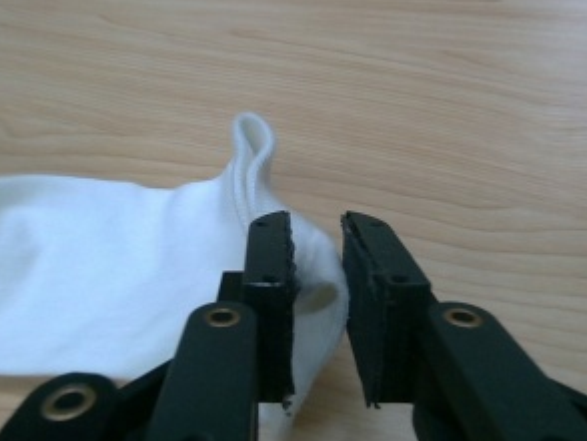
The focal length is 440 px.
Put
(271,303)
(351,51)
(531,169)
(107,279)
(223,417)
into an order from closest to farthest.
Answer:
(223,417)
(271,303)
(107,279)
(531,169)
(351,51)

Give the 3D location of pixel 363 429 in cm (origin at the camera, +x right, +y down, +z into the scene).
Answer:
(1.9, 5.6, 11.7)

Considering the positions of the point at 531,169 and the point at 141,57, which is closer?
the point at 531,169

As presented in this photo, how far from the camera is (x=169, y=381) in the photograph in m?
0.055

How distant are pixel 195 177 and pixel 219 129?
3.0cm

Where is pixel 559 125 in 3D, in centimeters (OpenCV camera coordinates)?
(10.9, -3.9, 18.2)

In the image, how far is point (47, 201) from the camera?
16.7cm

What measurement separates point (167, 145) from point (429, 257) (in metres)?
0.120

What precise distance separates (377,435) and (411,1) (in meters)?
0.232

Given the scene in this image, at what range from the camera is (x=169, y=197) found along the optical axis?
0.167 m

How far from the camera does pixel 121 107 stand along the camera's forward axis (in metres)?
0.211

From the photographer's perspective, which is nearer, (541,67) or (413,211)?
(413,211)

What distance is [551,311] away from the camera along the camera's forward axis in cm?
13.4

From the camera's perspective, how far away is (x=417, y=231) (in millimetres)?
155

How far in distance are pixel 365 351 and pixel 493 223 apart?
0.094 metres

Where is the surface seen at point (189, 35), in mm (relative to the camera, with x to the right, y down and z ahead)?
(-60, -106, 247)

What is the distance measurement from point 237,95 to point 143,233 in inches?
3.45

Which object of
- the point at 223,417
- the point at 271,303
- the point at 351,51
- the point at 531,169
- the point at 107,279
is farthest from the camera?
the point at 351,51

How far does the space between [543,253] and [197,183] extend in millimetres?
124

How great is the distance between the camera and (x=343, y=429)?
4.63 inches

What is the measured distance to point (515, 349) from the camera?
62mm

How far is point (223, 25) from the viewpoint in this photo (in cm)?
25.1

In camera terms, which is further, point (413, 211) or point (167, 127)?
point (167, 127)
